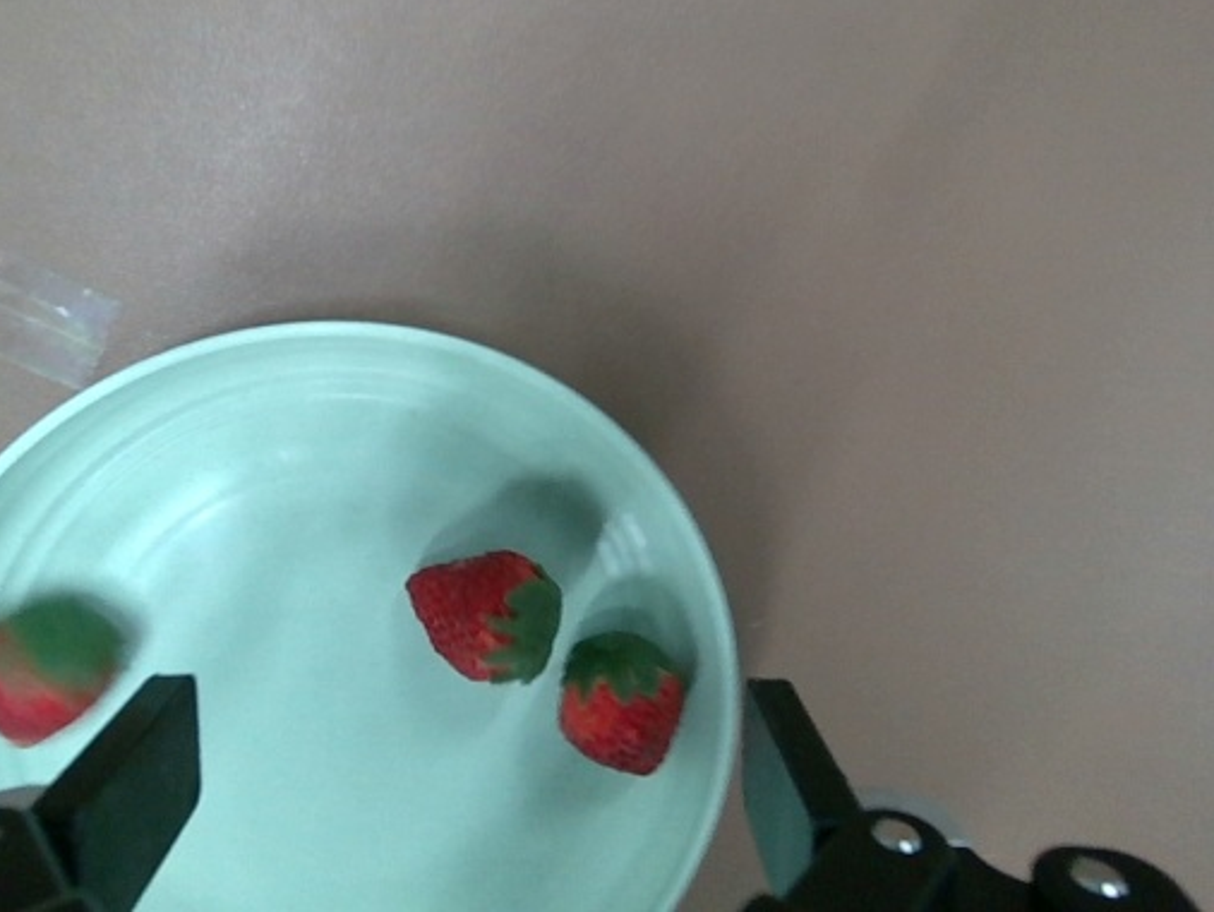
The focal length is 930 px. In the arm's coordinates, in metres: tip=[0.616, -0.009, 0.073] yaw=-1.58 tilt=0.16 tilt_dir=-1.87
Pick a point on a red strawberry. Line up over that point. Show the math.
Red strawberry: pixel (490, 610)
Spot straight below the gripper: (450, 572)
Offset right in the picture ≈ 0.008 m
Offset up in the picture ≈ -0.007 m
Picture right, in the arm's axes = (cos(yaw), sin(yaw)) = (cos(-1.58), sin(-1.58)) = (-0.009, -1.000)
Picture up, in the arm's axes = (-sin(yaw), cos(yaw)) = (1.000, -0.009)
Move = offset right × picture right + offset up × picture up = 0.008 × (-0.009, -1.000) + (-0.007) × (1.000, -0.009) = (-0.007, -0.008) m
New position = tip + move = (0.616, -0.009) + (-0.007, -0.008) = (0.609, -0.017) m
Distance to move = √((-0.007)² + (-0.008)²) = 0.011 m
Lined up before moving (within 0.02 m)? 0.011 < 0.02, so yes
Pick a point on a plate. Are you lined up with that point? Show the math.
Plate: pixel (250, 490)
Spot straight below the gripper: (450, 572)
Offset right in the picture ≈ -0.047 m
Offset up in the picture ≈ 0.019 m
Picture right, in the arm's axes = (cos(yaw), sin(yaw)) = (cos(-1.58), sin(-1.58)) = (-0.009, -1.000)
Picture up, in the arm's axes = (-sin(yaw), cos(yaw)) = (1.000, -0.009)
Move = offset right × picture right + offset up × picture up = -0.047 × (-0.009, -1.000) + 0.019 × (1.000, -0.009) = (0.019, 0.047) m
New position = tip + move = (0.616, -0.009) + (0.019, 0.047) = (0.635, 0.038) m
Distance to move = √(0.019² + 0.047²) = 0.051 m
Lined up (within 0.02 m)? 0.051 ≥ 0.02, so no
